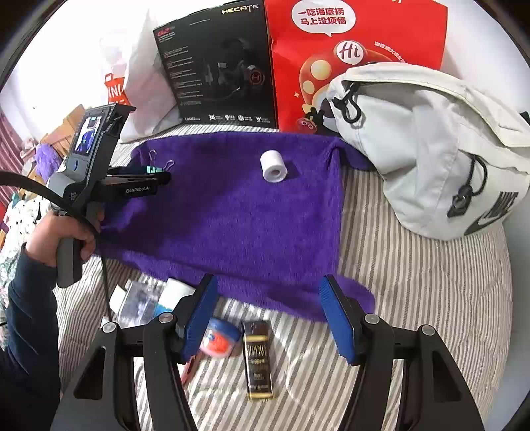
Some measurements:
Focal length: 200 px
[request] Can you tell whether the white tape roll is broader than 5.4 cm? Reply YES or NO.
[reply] NO
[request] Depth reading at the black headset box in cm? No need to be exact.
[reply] 25 cm
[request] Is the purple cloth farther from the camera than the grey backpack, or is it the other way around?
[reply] the purple cloth
